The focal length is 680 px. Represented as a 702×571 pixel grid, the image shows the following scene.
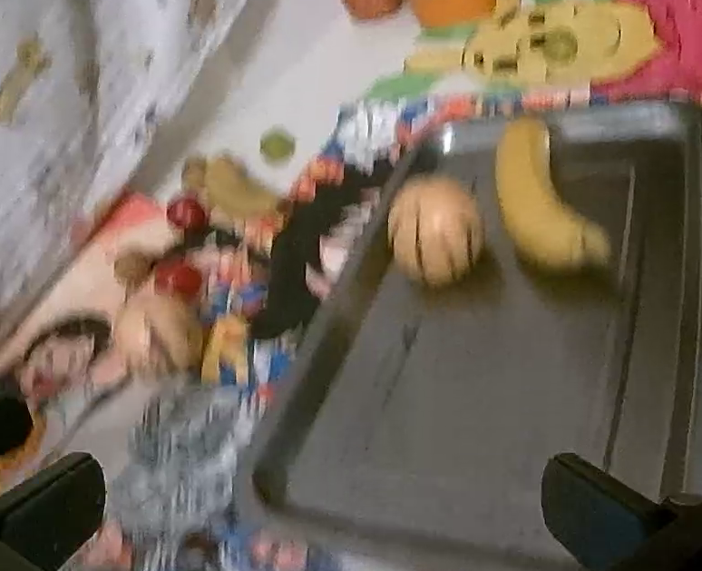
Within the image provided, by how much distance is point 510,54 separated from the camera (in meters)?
0.525

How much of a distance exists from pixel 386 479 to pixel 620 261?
0.156m

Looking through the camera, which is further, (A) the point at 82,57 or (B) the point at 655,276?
(A) the point at 82,57

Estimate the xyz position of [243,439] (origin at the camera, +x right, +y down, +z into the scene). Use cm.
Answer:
(-5.3, 7.7, 32.9)

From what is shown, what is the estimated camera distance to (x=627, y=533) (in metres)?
0.089

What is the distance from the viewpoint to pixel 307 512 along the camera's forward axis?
0.930ft

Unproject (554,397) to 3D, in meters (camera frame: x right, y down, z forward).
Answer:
(0.089, 0.048, 0.284)

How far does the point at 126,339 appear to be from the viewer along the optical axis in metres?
0.360

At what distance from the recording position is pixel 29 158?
428 mm

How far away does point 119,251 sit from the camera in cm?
50.3

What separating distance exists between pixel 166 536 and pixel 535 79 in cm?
40.0

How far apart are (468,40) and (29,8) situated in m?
0.365

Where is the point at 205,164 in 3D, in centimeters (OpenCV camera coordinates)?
(-11.4, -9.5, 52.0)

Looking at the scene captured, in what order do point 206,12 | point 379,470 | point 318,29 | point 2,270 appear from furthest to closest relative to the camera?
point 318,29 → point 206,12 → point 2,270 → point 379,470

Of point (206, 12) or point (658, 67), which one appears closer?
point (658, 67)

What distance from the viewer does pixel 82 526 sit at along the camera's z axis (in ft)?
0.344

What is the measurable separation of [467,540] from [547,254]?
0.468 ft

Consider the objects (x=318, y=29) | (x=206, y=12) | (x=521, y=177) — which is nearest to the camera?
(x=521, y=177)

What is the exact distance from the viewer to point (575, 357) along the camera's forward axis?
11.58 inches

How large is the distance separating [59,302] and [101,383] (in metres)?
0.107

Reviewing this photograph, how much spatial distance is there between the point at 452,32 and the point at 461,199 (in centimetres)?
31.1

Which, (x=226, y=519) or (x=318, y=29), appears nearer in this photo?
(x=226, y=519)

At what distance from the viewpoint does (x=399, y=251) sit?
0.354 m
